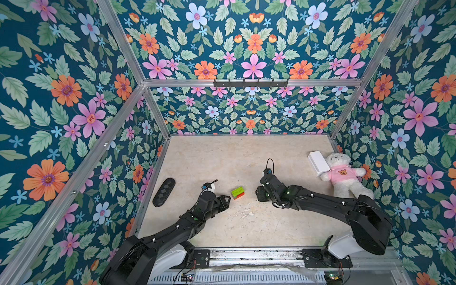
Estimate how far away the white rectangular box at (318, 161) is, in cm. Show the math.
Actual span ≈ 13.7 cm
Edge pixels: (312, 151), (324, 171)
Span in the image = sqrt((324 - 312)^2 + (171 - 151)^2) = 23 px
Focal length ≈ 170 px
Distance from the camera = focal length * actual span / span in the image = 170 * 13.7 / 23 = 101.3 cm
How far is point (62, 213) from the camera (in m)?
0.510
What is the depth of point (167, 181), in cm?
96.4
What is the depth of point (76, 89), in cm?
59.6
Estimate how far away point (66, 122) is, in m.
0.566
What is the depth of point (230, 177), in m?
1.020
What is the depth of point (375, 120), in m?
0.886
